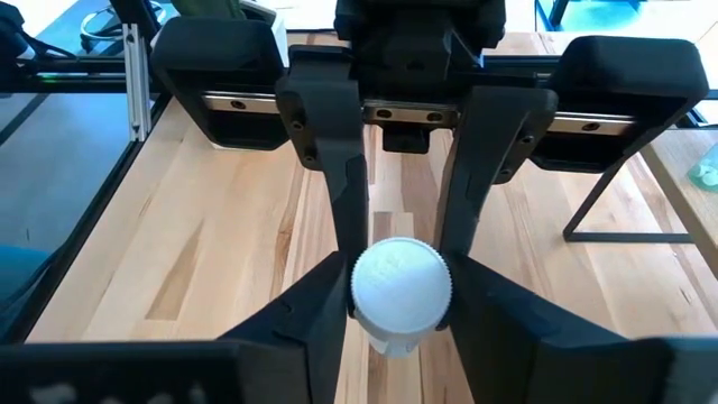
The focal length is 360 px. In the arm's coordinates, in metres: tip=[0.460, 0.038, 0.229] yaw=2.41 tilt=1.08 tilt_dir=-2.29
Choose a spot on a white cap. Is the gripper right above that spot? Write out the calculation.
White cap: pixel (399, 275)
Spot straight below the gripper: (402, 264)
Gap right in the picture ≈ -0.001 m
Gap up in the picture ≈ -0.006 m
Picture right, in the arm's axes = (cos(yaw), sin(yaw)) = (cos(2.41), sin(2.41)) = (-0.744, 0.668)
Picture up, in the arm's axes = (-sin(yaw), cos(yaw)) = (-0.668, -0.744)
Move = gap right × picture right + gap up × picture up = -0.001 × (-0.744, 0.668) + (-0.006) × (-0.668, -0.744) = (0.005, 0.004) m
Target = tip + move = (0.460, 0.038) + (0.005, 0.004) = (0.465, 0.042) m
Length of the move = √(0.005² + 0.004²) = 0.006 m
Lined up (within 0.02 m)? 0.006 < 0.02, so yes
